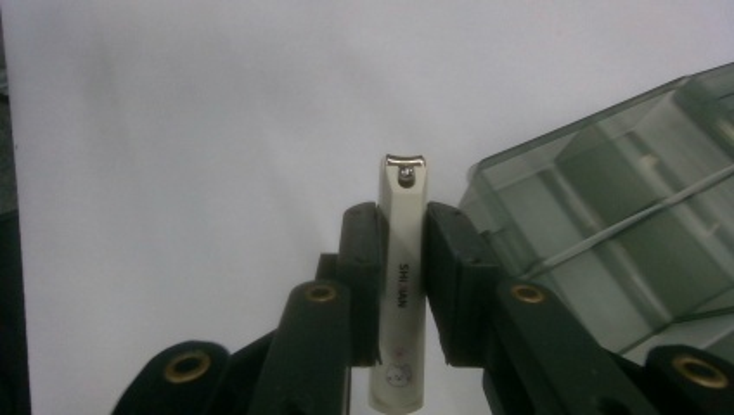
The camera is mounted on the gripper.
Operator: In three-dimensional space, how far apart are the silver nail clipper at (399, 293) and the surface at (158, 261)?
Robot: 0.141 metres
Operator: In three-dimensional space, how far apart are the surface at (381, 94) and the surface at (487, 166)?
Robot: 0.095 metres
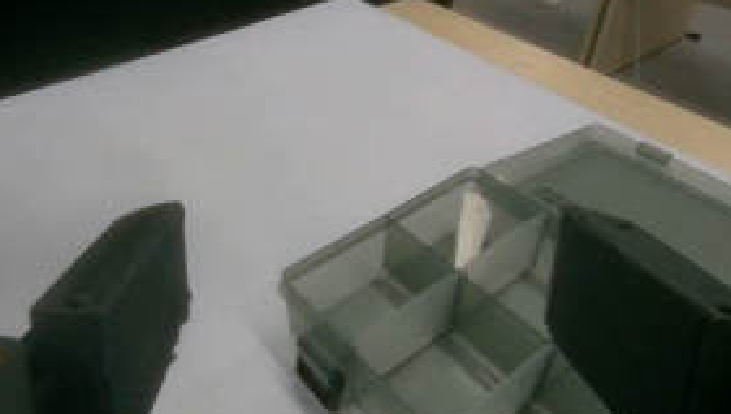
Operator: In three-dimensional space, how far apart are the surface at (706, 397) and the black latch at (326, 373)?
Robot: 0.175 metres
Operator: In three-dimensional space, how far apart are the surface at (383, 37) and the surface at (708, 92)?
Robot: 1.730 metres
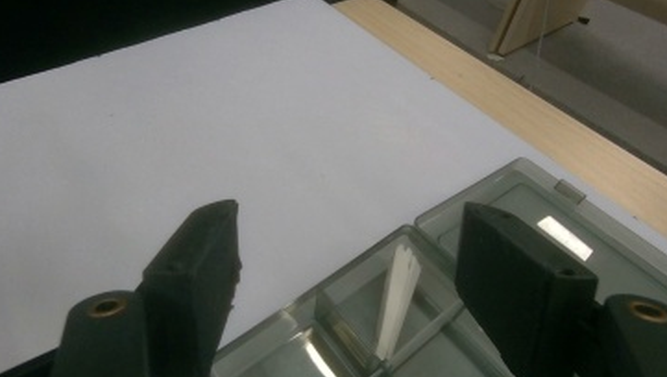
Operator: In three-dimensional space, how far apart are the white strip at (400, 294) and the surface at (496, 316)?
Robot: 0.144 metres
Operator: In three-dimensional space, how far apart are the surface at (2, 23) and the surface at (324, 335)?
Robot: 0.508 metres
